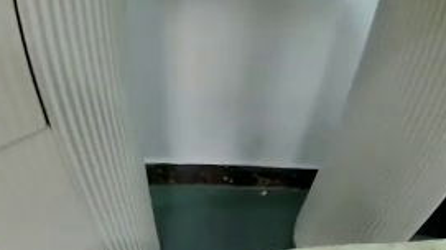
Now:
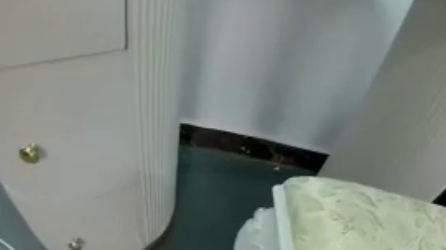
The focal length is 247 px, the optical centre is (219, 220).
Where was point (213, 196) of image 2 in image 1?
[201, 237]
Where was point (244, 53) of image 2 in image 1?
[209, 81]
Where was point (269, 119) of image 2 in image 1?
[248, 143]
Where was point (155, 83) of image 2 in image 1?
[99, 151]
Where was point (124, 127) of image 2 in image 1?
[74, 208]
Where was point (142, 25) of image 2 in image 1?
[62, 94]
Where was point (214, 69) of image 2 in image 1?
[181, 103]
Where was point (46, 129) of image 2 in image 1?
out of view
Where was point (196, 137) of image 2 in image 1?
[175, 175]
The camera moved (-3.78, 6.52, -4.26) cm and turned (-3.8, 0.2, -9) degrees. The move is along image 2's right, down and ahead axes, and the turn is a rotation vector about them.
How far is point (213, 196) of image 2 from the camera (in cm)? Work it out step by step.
Match in image 1: (201, 237)
Lens distortion: small
Corrected for the turn = (201, 237) rotated by (3.8, -0.2, 9) degrees = (199, 218)
Disparity in y = 218 - 196 = 22 px
Pixels from centre = 218 - 220 = -2 px
Depth = (focal length * move down - pixels from centre * move ahead) / disparity = (247 * 6.52 - (-2) * (-4.26)) / 22 = (1610.44 - 8.52) / 22 = 1601.92 / 22 = 72.8 cm
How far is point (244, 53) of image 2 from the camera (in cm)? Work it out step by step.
Match in image 1: (209, 81)
Lens distortion: too large to triangulate
Estimated depth ~ 62.0 cm
